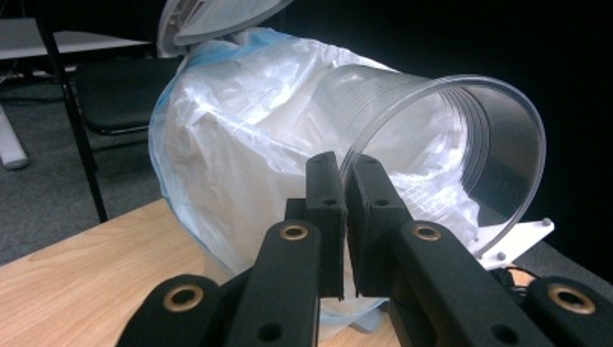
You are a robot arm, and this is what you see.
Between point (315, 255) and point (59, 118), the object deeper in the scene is point (59, 118).
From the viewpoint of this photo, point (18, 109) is 1491 mm away.
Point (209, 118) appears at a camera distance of 202 mm.
